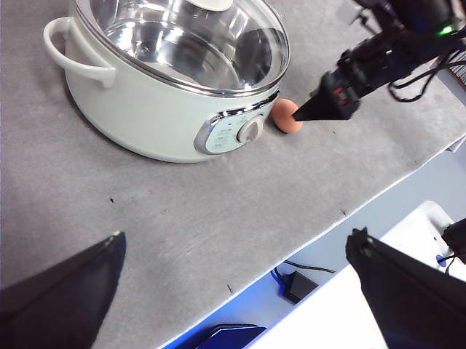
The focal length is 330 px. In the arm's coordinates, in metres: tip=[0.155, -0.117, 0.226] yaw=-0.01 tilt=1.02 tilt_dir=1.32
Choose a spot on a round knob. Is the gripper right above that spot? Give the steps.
Round knob: at (251, 131)
Where the gripper would land: (149, 337)
Gap right in the picture ≈ 0.069 m
Gap up in the picture ≈ 0.202 m
Picture right, in the arm's axes = (cos(yaw), sin(yaw)) = (cos(-0.01), sin(-0.01)) = (1.000, -0.010)
Picture up, in the arm's axes = (-sin(yaw), cos(yaw)) = (0.010, 1.000)
Move = gap right × picture right + gap up × picture up = 0.069 × (1.000, -0.010) + 0.202 × (0.010, 1.000) = (0.071, 0.201) m
Goal = tip + move = (0.155, -0.117) + (0.071, 0.201) = (0.226, 0.084) m
Distance to move = √(0.071² + 0.201²) = 0.213 m
Lined up (within 0.02 m)? 0.213 ≥ 0.02, so no
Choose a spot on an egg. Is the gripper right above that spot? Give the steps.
Egg: at (284, 108)
Where the gripper would land: (149, 337)
Gap right in the picture ≈ 0.149 m
Gap up in the picture ≈ 0.320 m
Picture right, in the arm's axes = (cos(yaw), sin(yaw)) = (cos(-0.01), sin(-0.01)) = (1.000, -0.010)
Picture up, in the arm's axes = (-sin(yaw), cos(yaw)) = (0.010, 1.000)
Move = gap right × picture right + gap up × picture up = 0.149 × (1.000, -0.010) + 0.320 × (0.010, 1.000) = (0.152, 0.319) m
Goal = tip + move = (0.155, -0.117) + (0.152, 0.319) = (0.307, 0.202) m
Distance to move = √(0.152² + 0.319²) = 0.353 m
Lined up (within 0.02 m)? 0.353 ≥ 0.02, so no
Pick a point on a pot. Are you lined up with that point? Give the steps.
Pot: at (212, 69)
Where the gripper would land: (149, 337)
Gap right in the picture ≈ 0.027 m
Gap up in the picture ≈ 0.325 m
Picture right, in the arm's axes = (cos(yaw), sin(yaw)) = (cos(-0.01), sin(-0.01)) = (1.000, -0.010)
Picture up, in the arm's axes = (-sin(yaw), cos(yaw)) = (0.010, 1.000)
Move = gap right × picture right + gap up × picture up = 0.027 × (1.000, -0.010) + 0.325 × (0.010, 1.000) = (0.030, 0.325) m
Goal = tip + move = (0.155, -0.117) + (0.030, 0.325) = (0.185, 0.208) m
Distance to move = √(0.030² + 0.325²) = 0.326 m
Lined up (within 0.02 m)? 0.326 ≥ 0.02, so no
